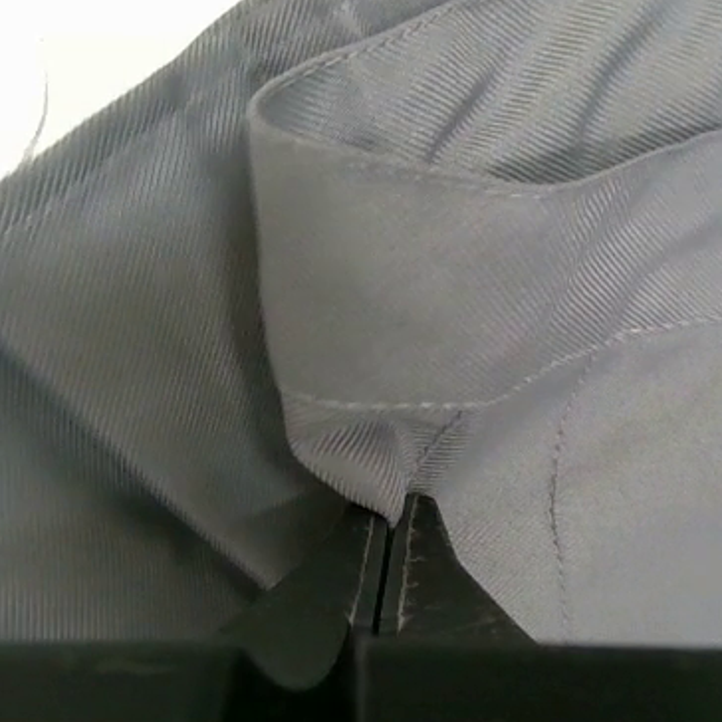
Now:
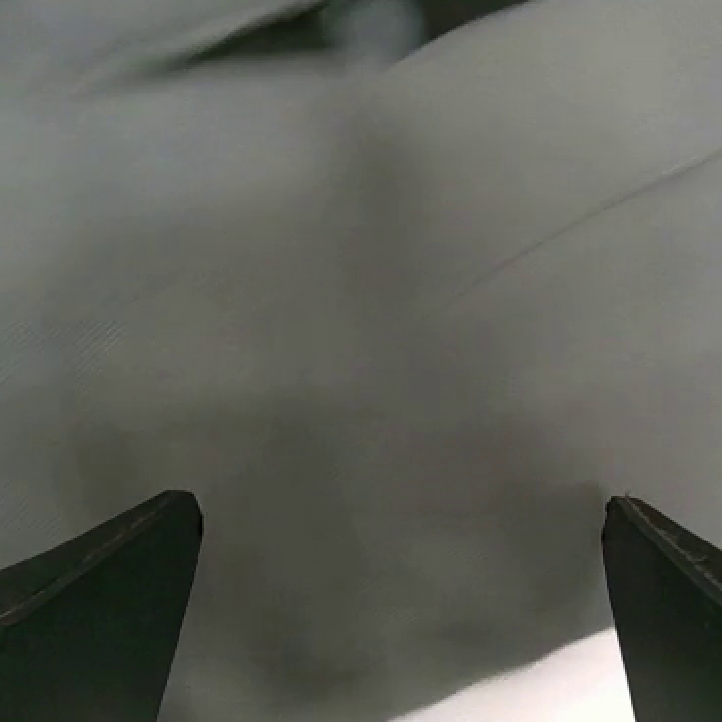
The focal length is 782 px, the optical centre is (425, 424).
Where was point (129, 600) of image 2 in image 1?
on the gripper
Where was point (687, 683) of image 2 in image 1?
on the gripper
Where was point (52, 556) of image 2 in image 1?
on the gripper
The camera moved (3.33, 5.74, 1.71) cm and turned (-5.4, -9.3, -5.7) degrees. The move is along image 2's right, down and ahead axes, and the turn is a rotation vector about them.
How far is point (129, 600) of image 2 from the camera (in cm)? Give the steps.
Same point in image 1: it moves with the camera, so can't triangulate
Depth by eye ~ 11.8 cm
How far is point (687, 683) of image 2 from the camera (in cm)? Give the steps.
Same point in image 1: it moves with the camera, so can't triangulate
Depth by eye ~ 10.1 cm
